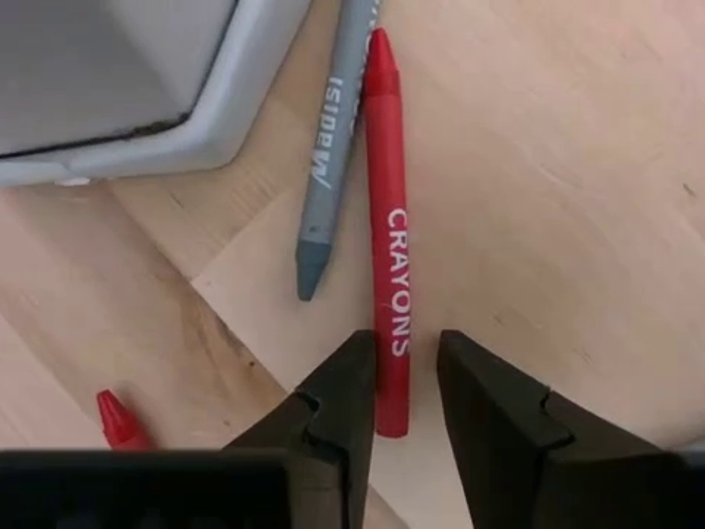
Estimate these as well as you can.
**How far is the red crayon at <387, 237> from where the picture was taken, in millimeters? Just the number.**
90

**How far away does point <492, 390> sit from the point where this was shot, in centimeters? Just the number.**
7.6

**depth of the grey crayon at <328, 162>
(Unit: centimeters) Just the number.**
9.0

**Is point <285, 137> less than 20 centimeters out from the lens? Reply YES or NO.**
YES

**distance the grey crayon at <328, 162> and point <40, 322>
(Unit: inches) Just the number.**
3.1

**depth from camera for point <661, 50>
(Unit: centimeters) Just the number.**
8.6

